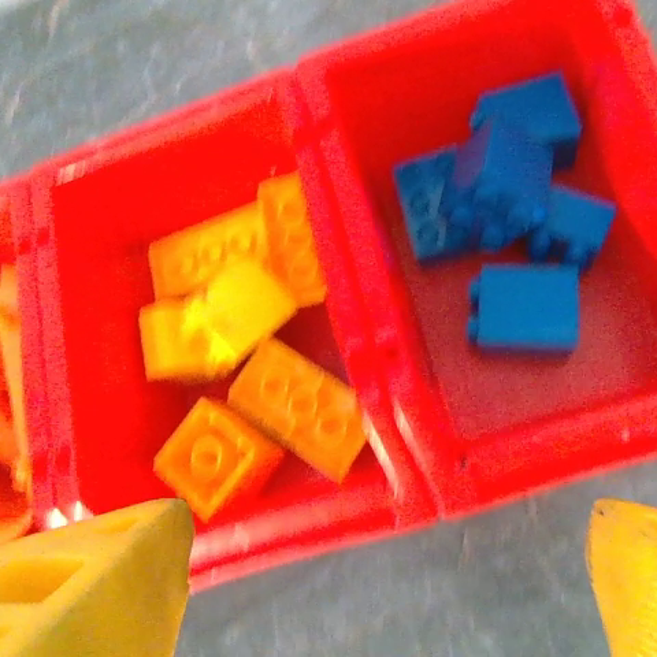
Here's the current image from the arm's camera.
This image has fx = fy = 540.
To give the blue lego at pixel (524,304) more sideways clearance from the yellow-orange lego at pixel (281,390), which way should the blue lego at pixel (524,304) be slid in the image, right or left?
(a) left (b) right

(b) right

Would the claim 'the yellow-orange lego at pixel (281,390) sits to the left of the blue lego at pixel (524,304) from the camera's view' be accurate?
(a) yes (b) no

(a) yes

